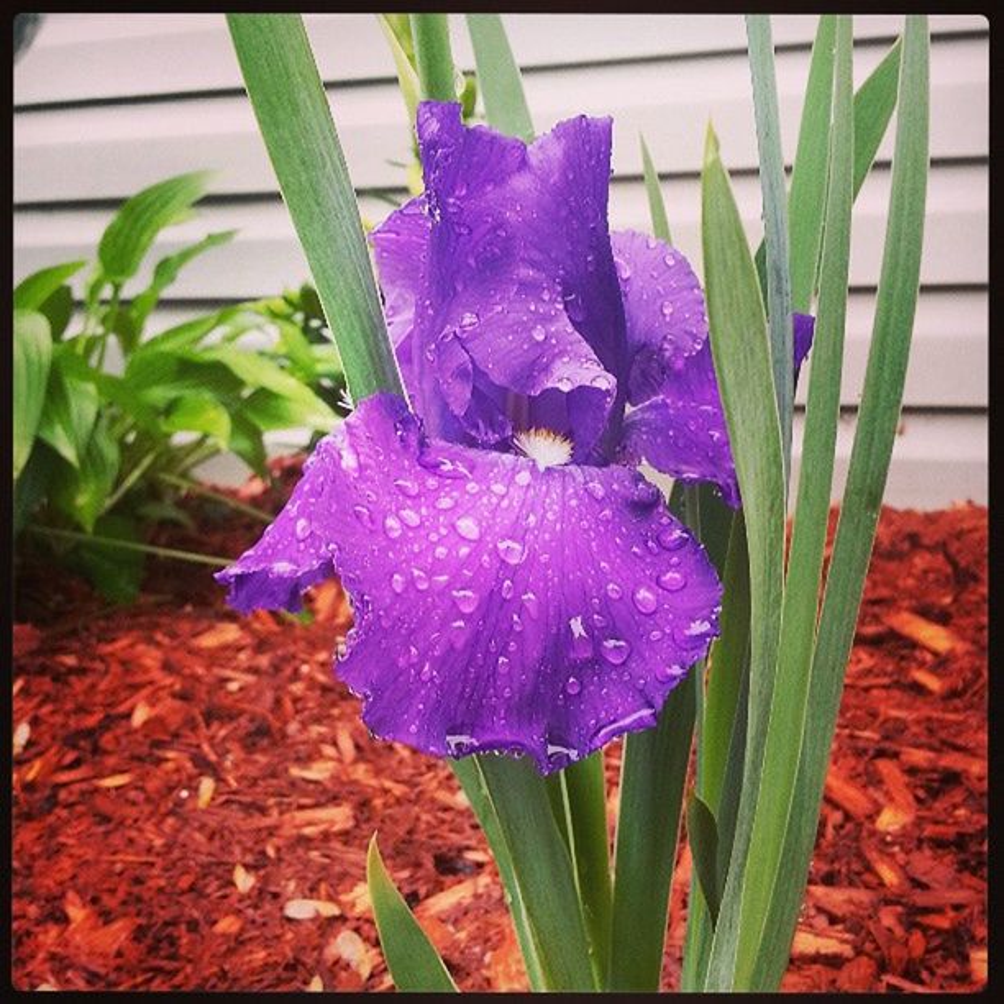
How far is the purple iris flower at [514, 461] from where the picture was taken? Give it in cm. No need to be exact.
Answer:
42
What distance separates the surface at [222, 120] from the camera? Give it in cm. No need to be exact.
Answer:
62
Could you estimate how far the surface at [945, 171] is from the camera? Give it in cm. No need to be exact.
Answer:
57
